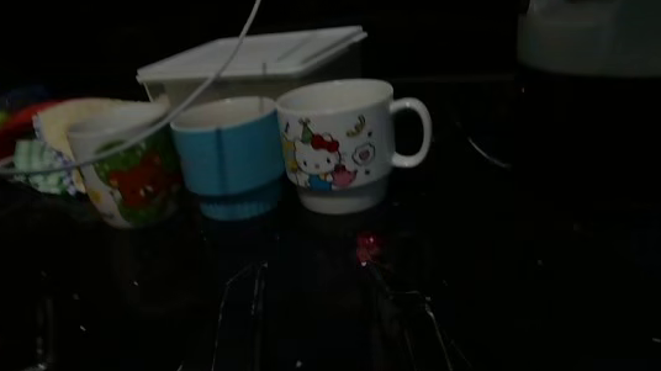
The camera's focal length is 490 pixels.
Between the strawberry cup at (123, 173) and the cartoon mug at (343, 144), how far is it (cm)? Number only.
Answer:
17.1
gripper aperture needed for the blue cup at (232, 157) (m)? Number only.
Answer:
0.078
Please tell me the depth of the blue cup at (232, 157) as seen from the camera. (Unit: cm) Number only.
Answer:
36.3
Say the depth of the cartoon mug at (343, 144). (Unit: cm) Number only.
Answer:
33.6
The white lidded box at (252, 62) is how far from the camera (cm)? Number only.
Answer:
42.0
